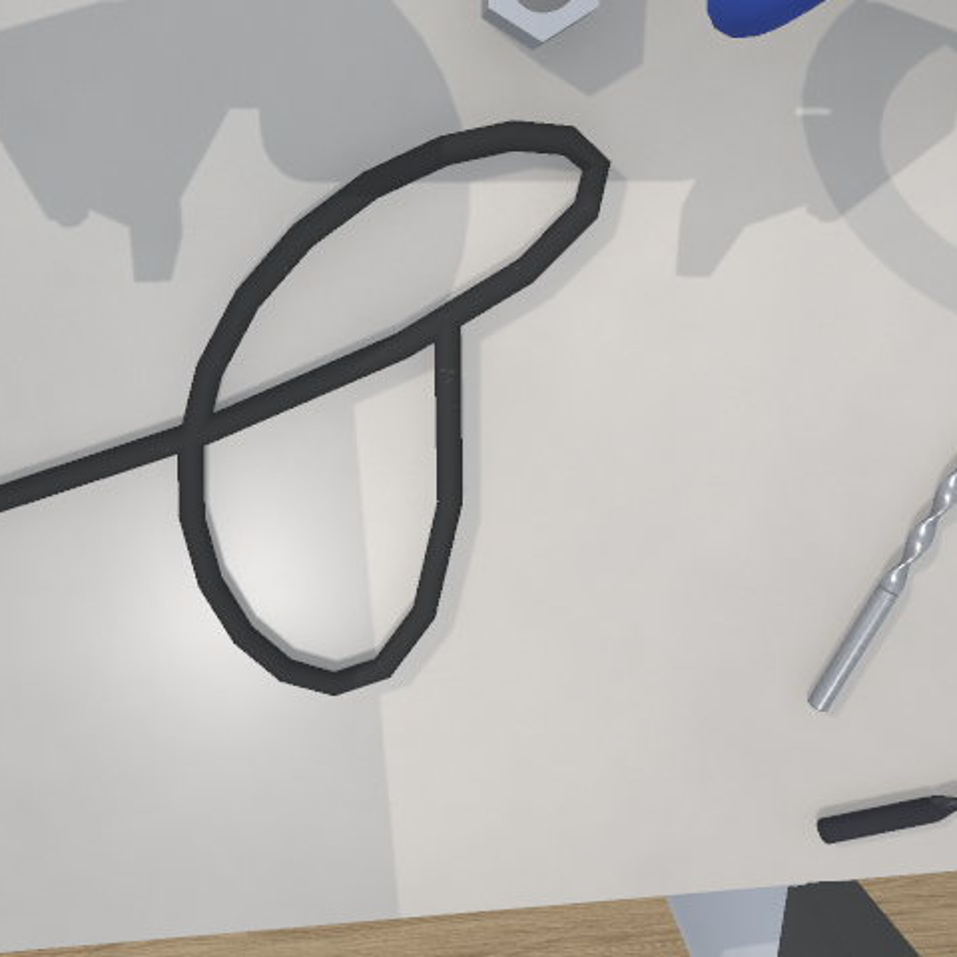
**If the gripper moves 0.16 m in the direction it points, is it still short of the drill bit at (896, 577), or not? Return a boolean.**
false

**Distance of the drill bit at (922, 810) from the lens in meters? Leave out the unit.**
0.218

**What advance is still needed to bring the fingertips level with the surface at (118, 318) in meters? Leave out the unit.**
0.118

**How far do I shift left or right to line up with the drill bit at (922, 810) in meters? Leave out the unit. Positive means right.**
+0.140

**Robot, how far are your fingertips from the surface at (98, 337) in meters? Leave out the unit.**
0.131

